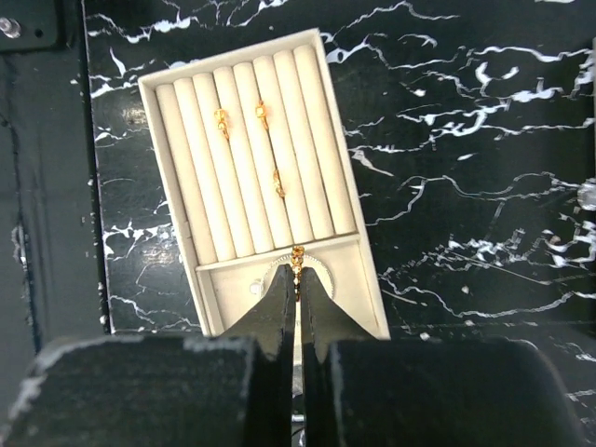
measured distance the point at (46, 201) to the point at (501, 116) (metres):
0.37
the point at (408, 172) depth estimate (metres):
0.28
camera distance difference the point at (501, 116) vs the point at (56, 381) (metres):
0.24
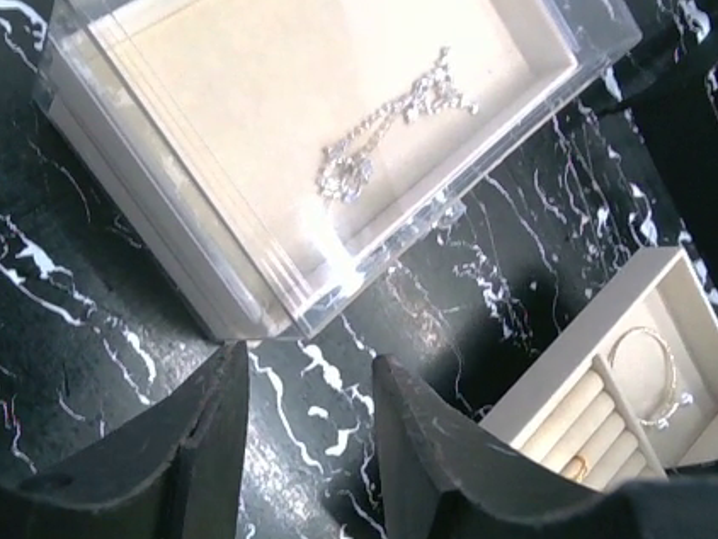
measured distance the point at (164, 373) to the point at (632, 393) (metres):
0.28
the point at (131, 465) depth estimate (metres):
0.08
camera distance difference the point at (632, 393) vs the point at (29, 155) (metres):
0.13
